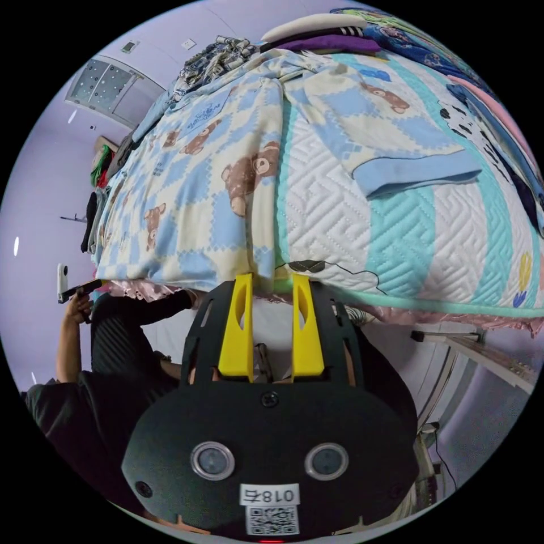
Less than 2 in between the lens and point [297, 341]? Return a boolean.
False
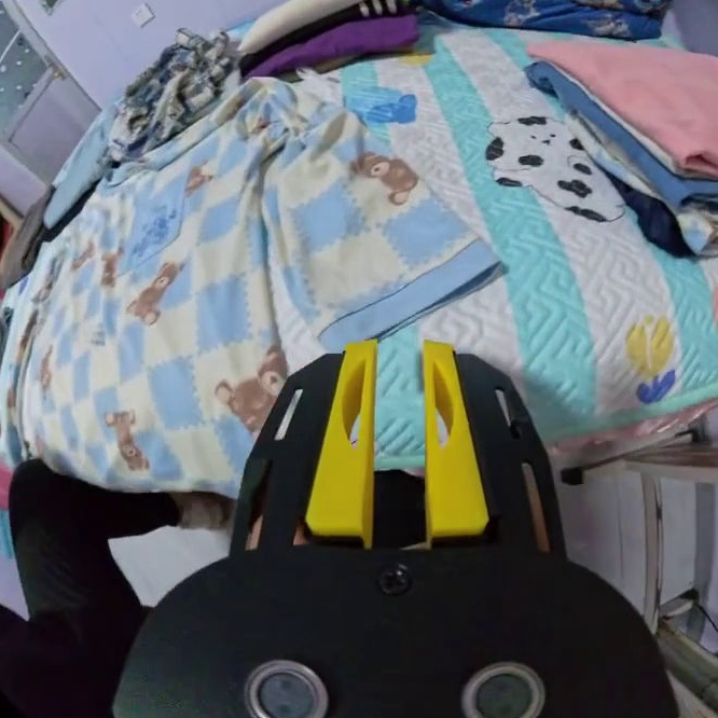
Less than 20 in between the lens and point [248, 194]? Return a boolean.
True
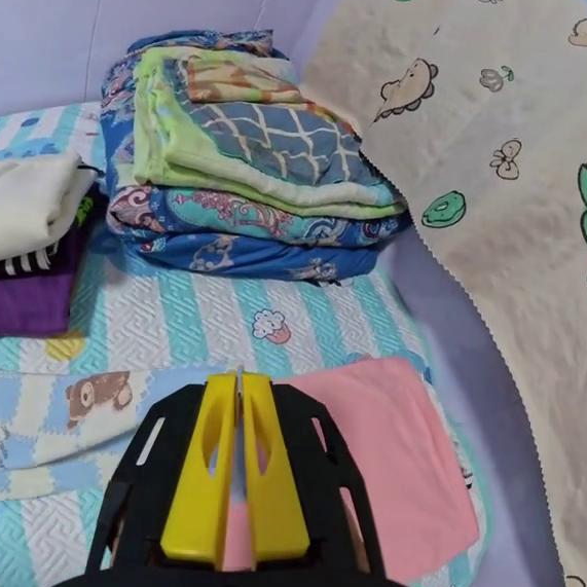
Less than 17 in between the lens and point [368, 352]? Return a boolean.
False
